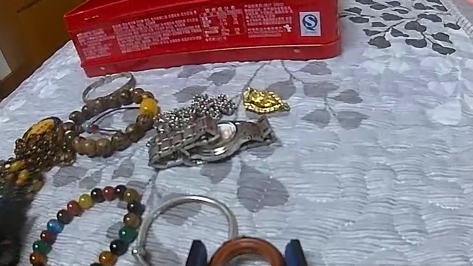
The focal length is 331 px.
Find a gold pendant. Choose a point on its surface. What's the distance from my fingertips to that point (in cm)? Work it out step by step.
Where the fingertips would meet: at (249, 261), depth ≈ 12.9 cm
Gold pendant: at (265, 100), depth ≈ 20.6 cm
Forward = object depth − fingertip depth = 20.6 − 12.9 = 7.7 cm
Right of the fingertips ≈ 1.0 cm
Down from the fingertips ≈ -8.1 cm
Straight-line distance = √(forward² + right² + down²) = √(7.7² + 1.0² + (-8.1)²) = 11.2 cm
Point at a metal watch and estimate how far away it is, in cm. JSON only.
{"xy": [212, 140], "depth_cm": 17.6}
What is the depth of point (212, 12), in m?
0.227
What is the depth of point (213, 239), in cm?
14.4
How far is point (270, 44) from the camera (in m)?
0.239
